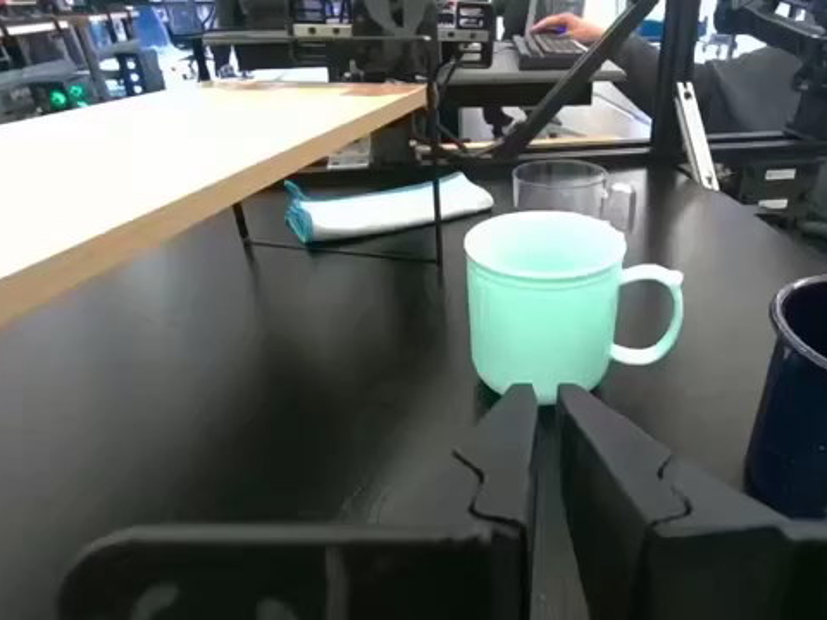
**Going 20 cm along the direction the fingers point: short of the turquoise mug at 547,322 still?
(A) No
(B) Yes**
(A)

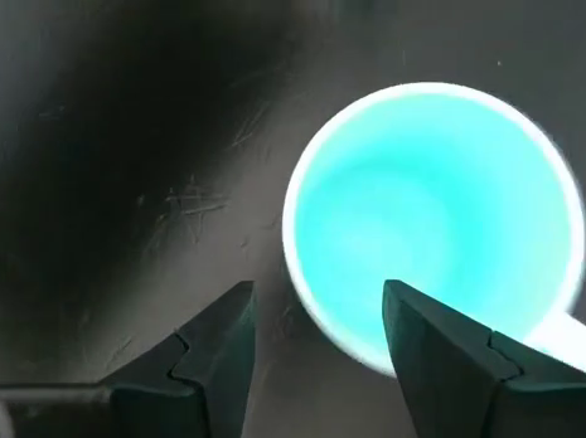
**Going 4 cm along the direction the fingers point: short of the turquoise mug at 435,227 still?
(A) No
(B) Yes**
(B)

